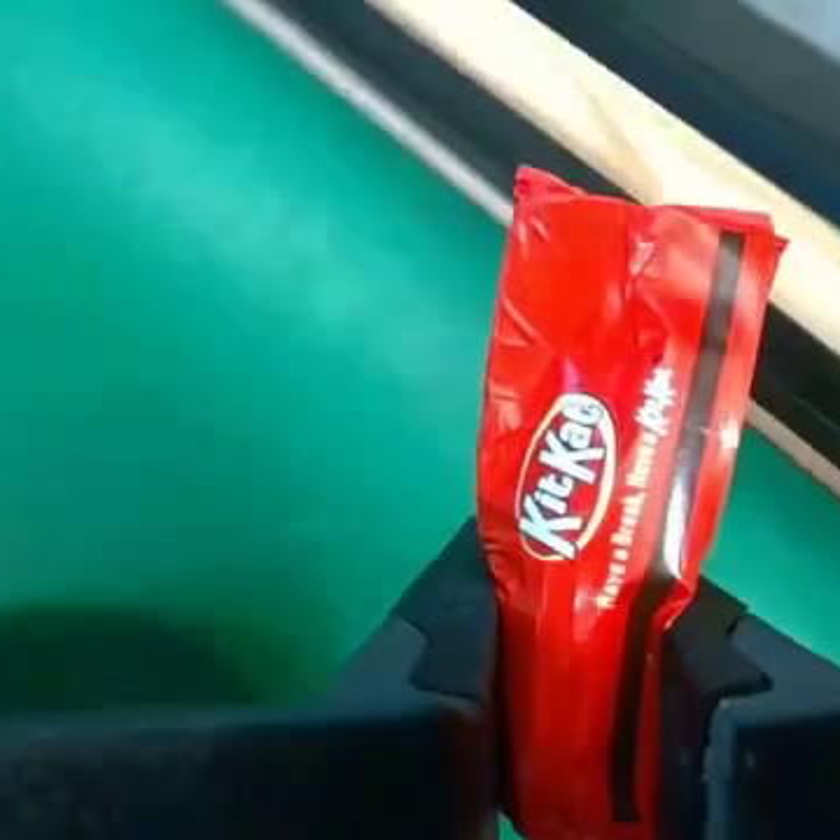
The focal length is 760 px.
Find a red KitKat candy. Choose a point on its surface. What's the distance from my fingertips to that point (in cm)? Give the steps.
Where the fingertips would meet: at (561, 551), depth ~ 10.9 cm
Red KitKat candy: at (617, 467), depth ~ 7.4 cm
Forward = object depth - fingertip depth = 7.4 - 10.9 = -3.5 cm
Right of the fingertips ~ 0.2 cm
Down from the fingertips ~ -1.4 cm
Total distance = sqrt(forward**2 + right**2 + down**2) = sqrt((-3.5)**2 + 0.2**2 + (-1.4)**2) = 3.8 cm
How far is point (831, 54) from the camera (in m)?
0.19
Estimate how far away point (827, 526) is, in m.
0.18
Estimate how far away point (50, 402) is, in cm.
28.7
